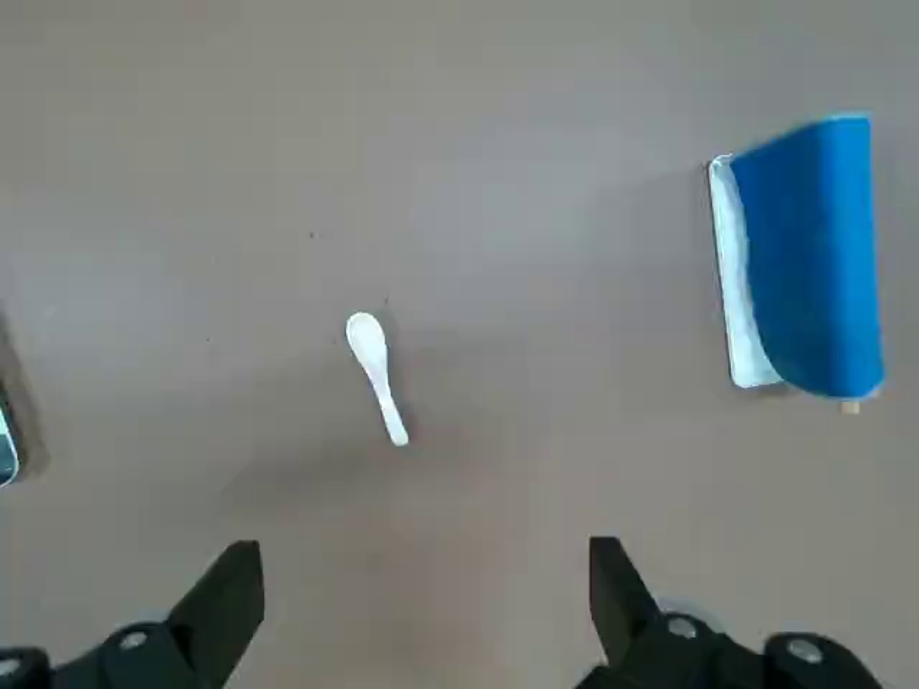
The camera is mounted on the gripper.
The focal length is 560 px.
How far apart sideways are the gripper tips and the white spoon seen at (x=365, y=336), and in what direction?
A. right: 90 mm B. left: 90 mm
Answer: B.
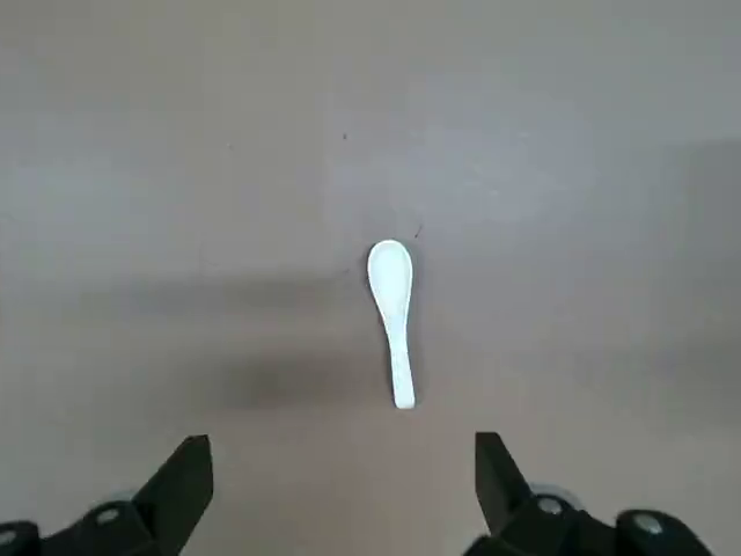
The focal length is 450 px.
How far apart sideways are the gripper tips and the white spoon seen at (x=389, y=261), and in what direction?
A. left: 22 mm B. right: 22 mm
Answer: B.
